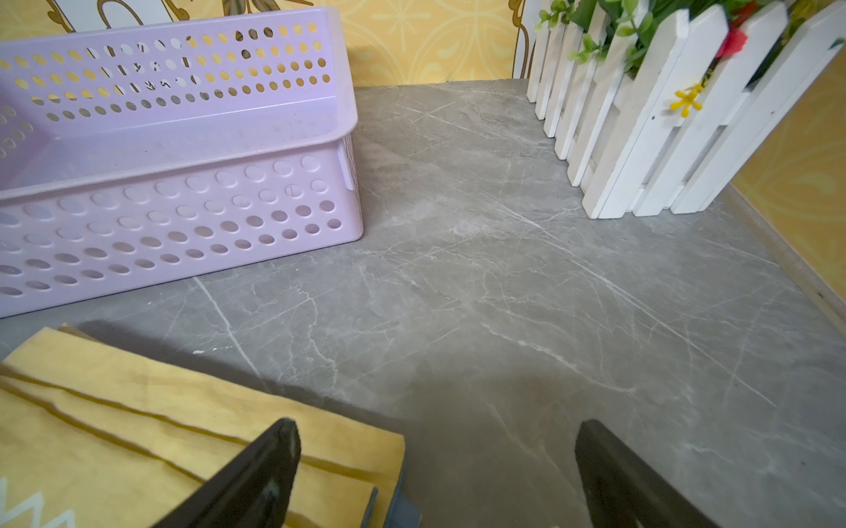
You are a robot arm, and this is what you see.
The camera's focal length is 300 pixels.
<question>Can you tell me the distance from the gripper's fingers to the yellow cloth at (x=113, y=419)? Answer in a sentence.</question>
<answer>From the end effector fingertips to the yellow cloth at (x=113, y=419) it is 16.1 centimetres.</answer>
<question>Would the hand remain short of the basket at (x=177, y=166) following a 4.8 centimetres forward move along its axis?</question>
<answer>yes</answer>
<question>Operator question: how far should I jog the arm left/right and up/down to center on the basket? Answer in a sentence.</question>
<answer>To line the gripper up with the basket, it should move 12.8 centimetres left and 6.3 centimetres up.</answer>
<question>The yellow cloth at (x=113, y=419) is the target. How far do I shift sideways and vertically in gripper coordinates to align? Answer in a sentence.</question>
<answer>In the gripper's frame, pointing the fingers straight at the yellow cloth at (x=113, y=419) calls for a shift of 15.3 centimetres left and 3.8 centimetres down.</answer>
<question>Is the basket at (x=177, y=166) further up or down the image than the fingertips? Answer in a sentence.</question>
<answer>In the image, the basket at (x=177, y=166) appears further up.</answer>
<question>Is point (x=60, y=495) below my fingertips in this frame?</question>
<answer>Yes.</answer>
